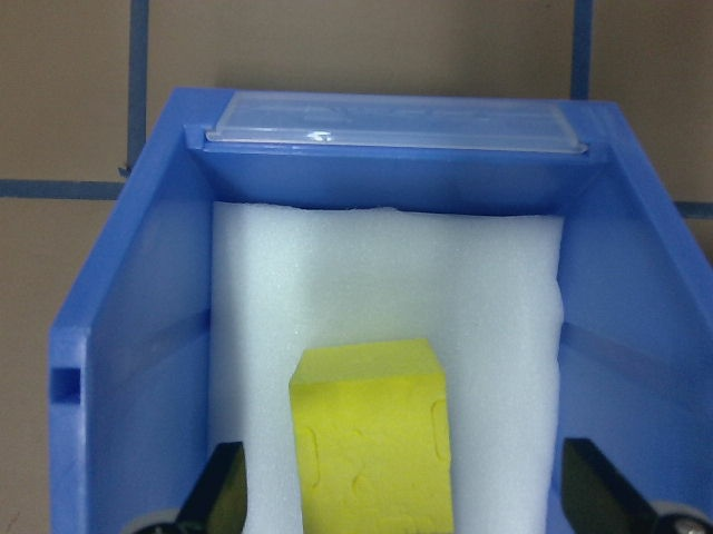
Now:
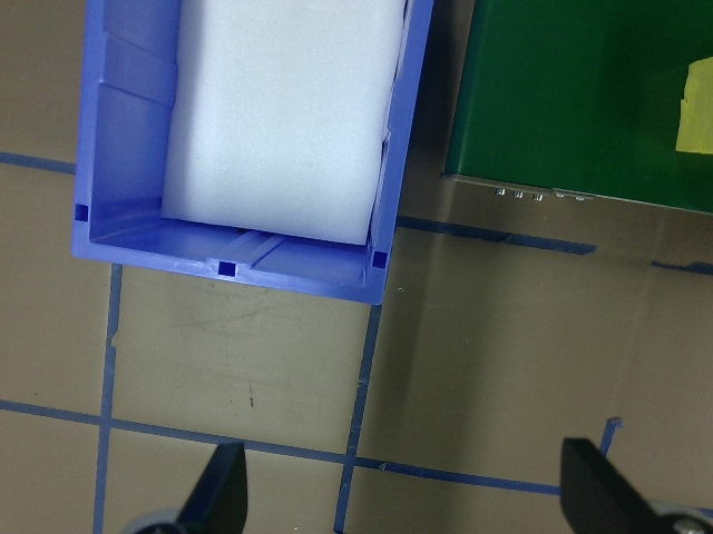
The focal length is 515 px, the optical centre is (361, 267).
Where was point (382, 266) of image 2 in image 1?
out of view
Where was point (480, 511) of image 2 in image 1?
out of view
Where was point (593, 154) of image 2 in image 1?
out of view
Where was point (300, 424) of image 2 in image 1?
out of view
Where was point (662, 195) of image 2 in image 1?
out of view
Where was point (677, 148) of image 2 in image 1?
out of view
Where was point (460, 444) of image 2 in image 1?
out of view
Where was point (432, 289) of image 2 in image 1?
out of view
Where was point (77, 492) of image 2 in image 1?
out of view
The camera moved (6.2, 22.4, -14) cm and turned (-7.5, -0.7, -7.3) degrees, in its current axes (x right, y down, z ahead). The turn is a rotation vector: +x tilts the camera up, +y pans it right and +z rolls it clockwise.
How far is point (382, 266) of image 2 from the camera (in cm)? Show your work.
Same point in image 1: out of view, so can't triangulate
Estimated depth ≈ 33.5 cm
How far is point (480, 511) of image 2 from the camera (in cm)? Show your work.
Same point in image 1: out of view, so can't triangulate
Estimated depth ≈ 51.6 cm
